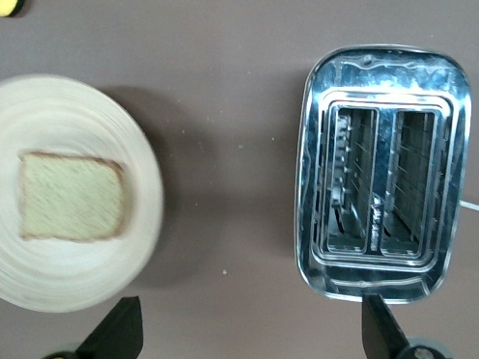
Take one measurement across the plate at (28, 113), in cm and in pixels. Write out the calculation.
True size ~ 32.7 cm
Opposite edges: (64, 77), (64, 311)
Apparent size = 311 - 77 = 234 px
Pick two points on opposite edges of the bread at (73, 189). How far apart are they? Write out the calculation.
True size ~ 11.3 cm
Opposite edges: (72, 239), (75, 156)
Apparent size = sqrt((75 - 72)**2 + (239 - 156)**2) = 83 px
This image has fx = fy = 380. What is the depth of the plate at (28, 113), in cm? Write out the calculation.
Distance from the camera = focal length * true size / apparent size = 380 * 32.7 / 234 = 53.1 cm
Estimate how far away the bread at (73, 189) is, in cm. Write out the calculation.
Distance from the camera = focal length * true size / apparent size = 380 * 11.3 / 83 = 51.7 cm
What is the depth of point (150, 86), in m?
0.539
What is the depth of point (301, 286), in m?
0.567
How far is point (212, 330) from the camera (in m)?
0.593
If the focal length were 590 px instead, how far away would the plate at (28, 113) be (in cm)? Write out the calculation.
Distance from the camera = focal length * true size / apparent size = 590 * 32.7 / 234 = 82.4 cm
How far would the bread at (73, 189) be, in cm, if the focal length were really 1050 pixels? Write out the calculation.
Distance from the camera = focal length * true size / apparent size = 1050 * 11.3 / 83 = 143.0 cm
